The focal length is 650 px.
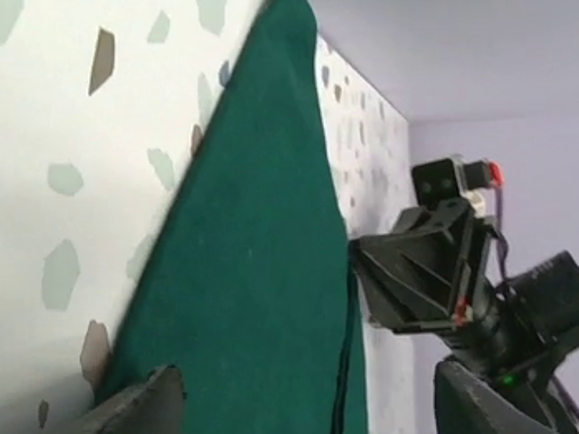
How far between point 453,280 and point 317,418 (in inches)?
6.50

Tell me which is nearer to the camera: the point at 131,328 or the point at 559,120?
the point at 131,328

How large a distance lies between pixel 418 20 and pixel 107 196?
0.239 m

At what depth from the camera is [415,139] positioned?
0.827 meters

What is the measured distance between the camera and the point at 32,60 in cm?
13.1

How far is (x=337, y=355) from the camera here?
360mm

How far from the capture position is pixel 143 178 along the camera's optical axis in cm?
17.0

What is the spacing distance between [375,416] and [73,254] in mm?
410

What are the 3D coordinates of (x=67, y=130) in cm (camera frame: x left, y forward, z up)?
(4.6, 14.0, 1.8)

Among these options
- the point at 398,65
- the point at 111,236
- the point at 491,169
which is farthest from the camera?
the point at 491,169

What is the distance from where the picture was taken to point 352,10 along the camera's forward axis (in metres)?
0.321

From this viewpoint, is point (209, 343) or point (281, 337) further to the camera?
point (281, 337)

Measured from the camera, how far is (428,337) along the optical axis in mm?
811

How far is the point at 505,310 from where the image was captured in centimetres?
49.0

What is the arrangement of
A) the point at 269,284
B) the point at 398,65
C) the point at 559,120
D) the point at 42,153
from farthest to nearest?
the point at 559,120, the point at 398,65, the point at 269,284, the point at 42,153

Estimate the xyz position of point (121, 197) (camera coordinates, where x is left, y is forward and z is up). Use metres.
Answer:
(0.040, 0.160, 0.004)

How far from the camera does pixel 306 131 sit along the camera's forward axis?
0.989 feet

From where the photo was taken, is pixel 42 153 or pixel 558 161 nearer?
pixel 42 153

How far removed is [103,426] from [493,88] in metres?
0.537

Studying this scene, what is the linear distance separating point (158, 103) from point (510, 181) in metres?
0.690

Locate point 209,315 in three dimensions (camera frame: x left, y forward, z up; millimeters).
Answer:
(24, 199, -30)

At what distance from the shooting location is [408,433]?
0.729 metres

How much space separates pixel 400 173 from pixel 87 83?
22.53 inches
